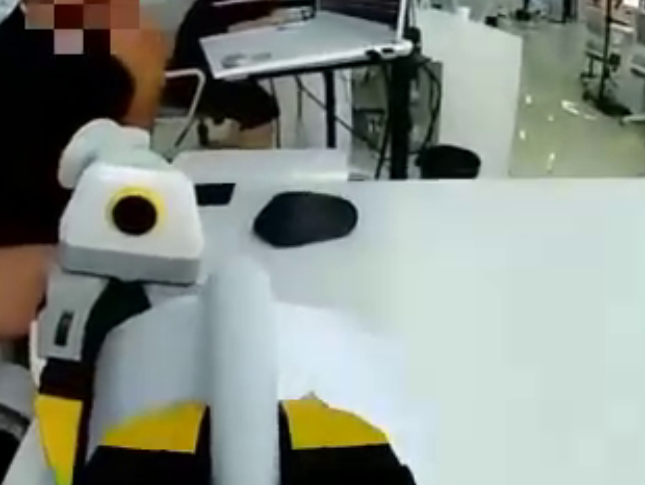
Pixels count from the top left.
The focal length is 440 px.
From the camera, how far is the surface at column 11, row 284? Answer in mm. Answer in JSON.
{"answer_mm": 293}
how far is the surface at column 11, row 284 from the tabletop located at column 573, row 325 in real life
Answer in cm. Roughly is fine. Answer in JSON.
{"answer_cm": 47}
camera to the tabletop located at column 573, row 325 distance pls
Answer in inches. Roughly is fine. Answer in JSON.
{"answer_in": 13}
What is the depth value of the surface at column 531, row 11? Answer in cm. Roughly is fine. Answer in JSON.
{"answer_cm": 474}
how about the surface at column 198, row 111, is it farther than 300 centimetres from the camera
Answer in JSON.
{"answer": false}
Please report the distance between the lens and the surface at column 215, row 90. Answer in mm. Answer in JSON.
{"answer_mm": 1710}
